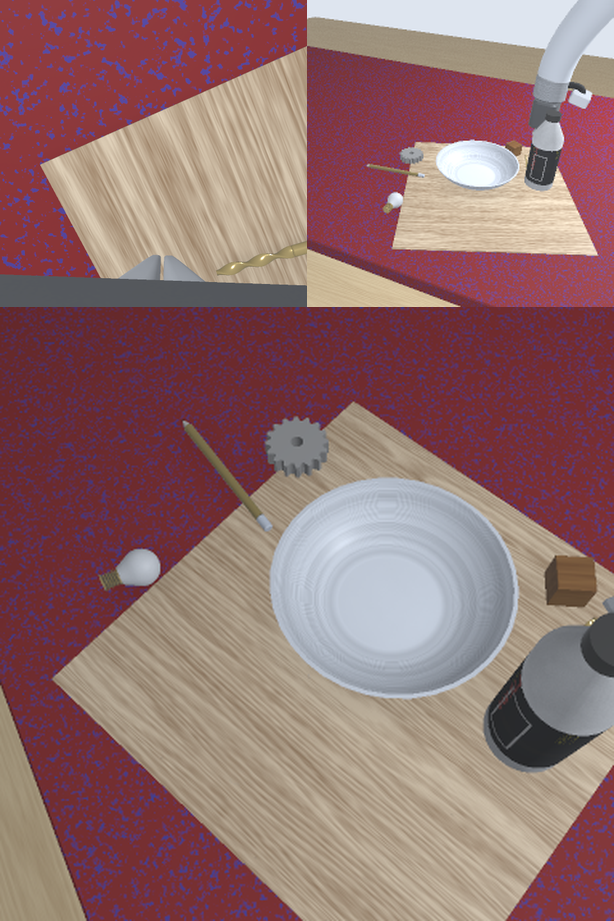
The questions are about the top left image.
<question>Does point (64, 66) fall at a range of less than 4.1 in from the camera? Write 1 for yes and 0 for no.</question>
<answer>0</answer>
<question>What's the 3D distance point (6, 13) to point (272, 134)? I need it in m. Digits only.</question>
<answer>0.105</answer>
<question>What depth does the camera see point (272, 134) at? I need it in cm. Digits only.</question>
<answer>15.1</answer>
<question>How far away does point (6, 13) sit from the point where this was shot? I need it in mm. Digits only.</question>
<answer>143</answer>
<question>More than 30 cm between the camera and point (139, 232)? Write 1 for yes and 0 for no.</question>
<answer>0</answer>
